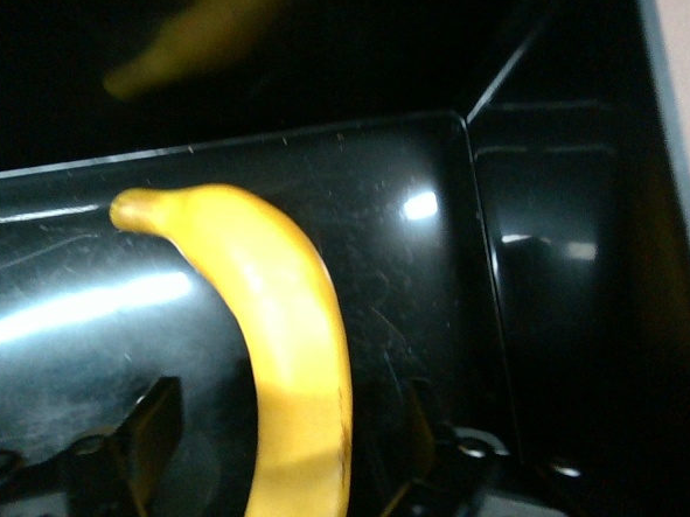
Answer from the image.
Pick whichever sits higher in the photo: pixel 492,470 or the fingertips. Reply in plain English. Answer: The fingertips are higher in the photo.
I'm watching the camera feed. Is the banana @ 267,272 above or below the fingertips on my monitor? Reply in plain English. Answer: In the image, the banana @ 267,272 is above the fingertips.
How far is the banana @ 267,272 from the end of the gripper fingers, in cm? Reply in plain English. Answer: The gap between the jaw tips and the banana @ 267,272 is about 5.4 cm.
